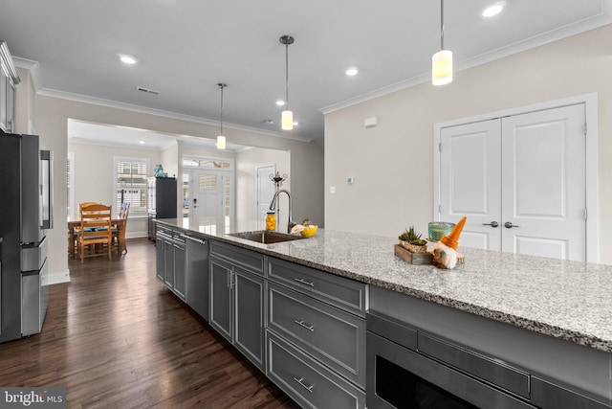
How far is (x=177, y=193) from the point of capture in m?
7.42

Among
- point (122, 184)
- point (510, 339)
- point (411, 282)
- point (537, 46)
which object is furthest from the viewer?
point (122, 184)

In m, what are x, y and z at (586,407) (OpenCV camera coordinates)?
(0.66, 0.48, 0.68)

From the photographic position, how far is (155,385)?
5.94 feet

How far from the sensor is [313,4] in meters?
2.24

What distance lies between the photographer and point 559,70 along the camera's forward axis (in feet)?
8.53

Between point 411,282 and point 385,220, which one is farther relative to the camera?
point 385,220

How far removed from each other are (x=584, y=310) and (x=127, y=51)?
12.6ft

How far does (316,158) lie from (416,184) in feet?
13.1

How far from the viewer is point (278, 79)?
12.0 ft

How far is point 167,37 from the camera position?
2.69 meters

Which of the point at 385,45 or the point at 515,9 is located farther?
the point at 385,45

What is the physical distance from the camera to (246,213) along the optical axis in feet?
28.7

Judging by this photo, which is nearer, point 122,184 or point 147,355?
point 147,355

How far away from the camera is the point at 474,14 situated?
2354 mm

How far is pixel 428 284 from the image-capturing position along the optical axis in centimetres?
104

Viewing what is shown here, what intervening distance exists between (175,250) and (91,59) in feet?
7.32

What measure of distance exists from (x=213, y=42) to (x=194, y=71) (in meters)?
0.74

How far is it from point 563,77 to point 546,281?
98.5 inches

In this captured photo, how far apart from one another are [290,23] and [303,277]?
217cm

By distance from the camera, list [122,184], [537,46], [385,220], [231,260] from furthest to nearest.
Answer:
[122,184]
[385,220]
[537,46]
[231,260]

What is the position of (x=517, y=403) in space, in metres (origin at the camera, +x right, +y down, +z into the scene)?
(0.57, 0.54, 0.78)

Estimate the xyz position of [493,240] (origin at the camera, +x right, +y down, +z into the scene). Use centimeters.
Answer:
(196, 38, 301)
